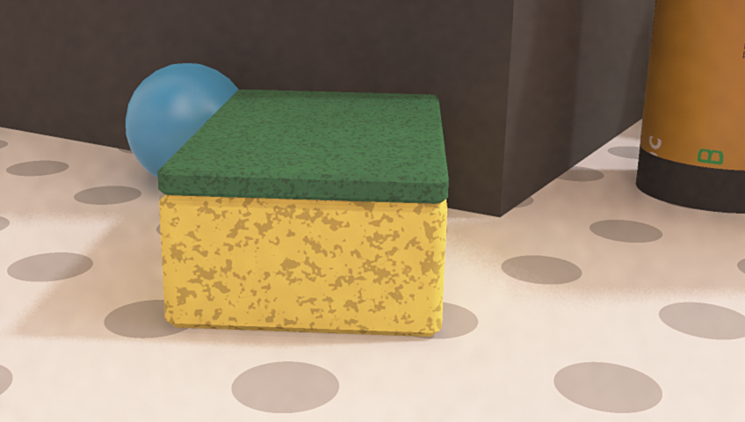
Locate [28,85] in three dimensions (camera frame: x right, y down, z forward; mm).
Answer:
(-146, -53, 399)

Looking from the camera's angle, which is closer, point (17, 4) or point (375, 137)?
point (375, 137)

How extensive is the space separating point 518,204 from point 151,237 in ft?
0.402

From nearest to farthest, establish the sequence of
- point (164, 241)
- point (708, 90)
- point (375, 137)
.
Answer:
point (164, 241), point (375, 137), point (708, 90)

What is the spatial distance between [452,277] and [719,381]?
0.078 meters

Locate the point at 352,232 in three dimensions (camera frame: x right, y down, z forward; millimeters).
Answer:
(-4, 5, 210)

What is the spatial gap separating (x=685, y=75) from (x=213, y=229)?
178 millimetres

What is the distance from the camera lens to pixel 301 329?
0.717 feet

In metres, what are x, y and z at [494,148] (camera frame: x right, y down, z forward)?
(0.039, -0.020, 0.301)

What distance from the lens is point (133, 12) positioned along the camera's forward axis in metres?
0.360

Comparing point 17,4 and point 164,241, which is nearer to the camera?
point 164,241

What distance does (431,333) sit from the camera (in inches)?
8.56

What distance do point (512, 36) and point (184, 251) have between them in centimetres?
13.0

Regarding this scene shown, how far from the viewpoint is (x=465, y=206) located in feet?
1.021

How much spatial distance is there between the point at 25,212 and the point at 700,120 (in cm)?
22.2

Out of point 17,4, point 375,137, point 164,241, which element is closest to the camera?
point 164,241

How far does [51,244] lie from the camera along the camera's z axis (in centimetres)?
27.3

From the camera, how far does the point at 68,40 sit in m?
0.381

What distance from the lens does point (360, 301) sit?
0.215 metres

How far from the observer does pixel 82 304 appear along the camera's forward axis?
0.764ft

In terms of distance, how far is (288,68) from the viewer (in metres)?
0.332

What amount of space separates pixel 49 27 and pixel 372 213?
232mm
